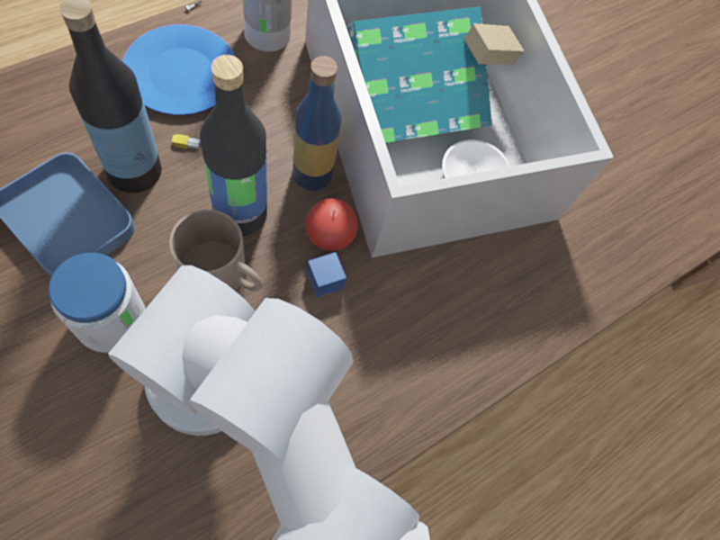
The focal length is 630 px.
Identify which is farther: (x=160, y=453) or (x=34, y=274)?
(x=34, y=274)

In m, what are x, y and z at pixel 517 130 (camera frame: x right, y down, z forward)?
(0.250, -0.223, 1.009)

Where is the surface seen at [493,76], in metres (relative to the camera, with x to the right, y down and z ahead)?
(0.221, -0.320, 1.048)

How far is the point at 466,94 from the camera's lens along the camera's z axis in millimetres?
943

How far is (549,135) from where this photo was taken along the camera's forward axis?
92.2cm

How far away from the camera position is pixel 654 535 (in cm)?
156.5

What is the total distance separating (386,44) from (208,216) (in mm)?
353

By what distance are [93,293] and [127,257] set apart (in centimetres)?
15.8

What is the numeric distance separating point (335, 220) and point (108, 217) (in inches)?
12.36

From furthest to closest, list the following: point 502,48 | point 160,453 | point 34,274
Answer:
point 502,48 > point 34,274 > point 160,453

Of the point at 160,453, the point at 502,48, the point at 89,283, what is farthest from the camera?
the point at 502,48

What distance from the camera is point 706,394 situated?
1.73 metres

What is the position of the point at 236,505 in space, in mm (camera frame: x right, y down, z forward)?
(-146, 278, 749)

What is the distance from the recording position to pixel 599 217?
3.212 feet

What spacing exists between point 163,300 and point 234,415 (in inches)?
6.37

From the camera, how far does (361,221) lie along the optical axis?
91.8 centimetres

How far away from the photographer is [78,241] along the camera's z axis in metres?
0.85

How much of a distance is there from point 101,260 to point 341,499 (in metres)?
0.39

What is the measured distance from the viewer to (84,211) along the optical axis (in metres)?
0.87

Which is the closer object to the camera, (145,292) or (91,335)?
(91,335)

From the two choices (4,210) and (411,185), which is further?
(4,210)

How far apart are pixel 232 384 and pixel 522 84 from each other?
67.9cm

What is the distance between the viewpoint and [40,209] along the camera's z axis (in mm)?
864
